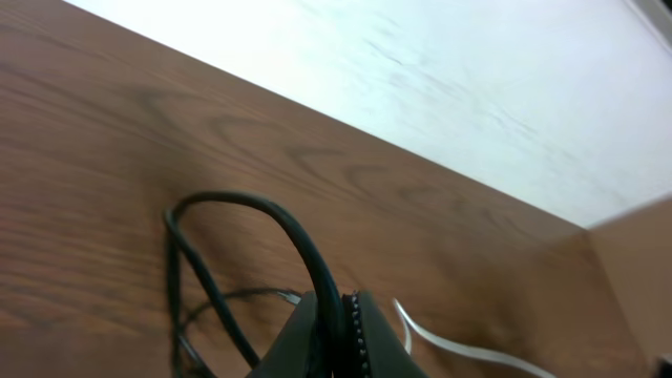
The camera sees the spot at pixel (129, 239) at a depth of 312 mm.
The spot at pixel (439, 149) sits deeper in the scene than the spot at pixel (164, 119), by 249 mm.
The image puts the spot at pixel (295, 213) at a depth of 430 mm.
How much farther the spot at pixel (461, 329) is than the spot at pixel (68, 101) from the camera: 147 mm.
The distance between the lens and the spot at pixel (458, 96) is 534 mm.
